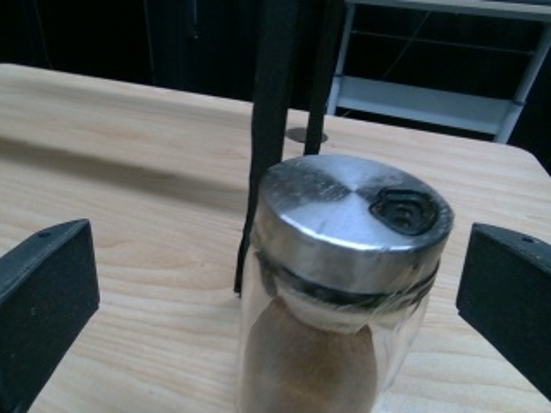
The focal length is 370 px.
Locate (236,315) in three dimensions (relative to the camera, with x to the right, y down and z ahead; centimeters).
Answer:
(-2.1, 5.9, 20.1)

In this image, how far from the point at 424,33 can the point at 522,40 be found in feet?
1.18

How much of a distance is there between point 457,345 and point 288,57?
17.0 centimetres

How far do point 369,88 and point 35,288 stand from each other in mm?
1830

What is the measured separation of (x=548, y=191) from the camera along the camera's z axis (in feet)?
1.21

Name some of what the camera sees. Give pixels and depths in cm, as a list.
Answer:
- jar (346,224): 9.7 cm

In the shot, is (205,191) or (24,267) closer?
(24,267)

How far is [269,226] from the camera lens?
0.10m

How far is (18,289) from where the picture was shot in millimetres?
59

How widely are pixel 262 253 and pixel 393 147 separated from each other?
356 millimetres

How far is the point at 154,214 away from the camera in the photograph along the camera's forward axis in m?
0.27

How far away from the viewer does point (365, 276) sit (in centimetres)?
9.2

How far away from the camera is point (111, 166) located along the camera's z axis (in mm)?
327

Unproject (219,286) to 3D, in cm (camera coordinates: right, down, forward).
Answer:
(-3.3, 4.7, 21.8)

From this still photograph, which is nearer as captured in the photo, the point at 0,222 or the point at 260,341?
the point at 260,341

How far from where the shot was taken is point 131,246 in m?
0.24

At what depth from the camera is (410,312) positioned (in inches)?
4.11

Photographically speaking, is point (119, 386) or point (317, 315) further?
point (119, 386)
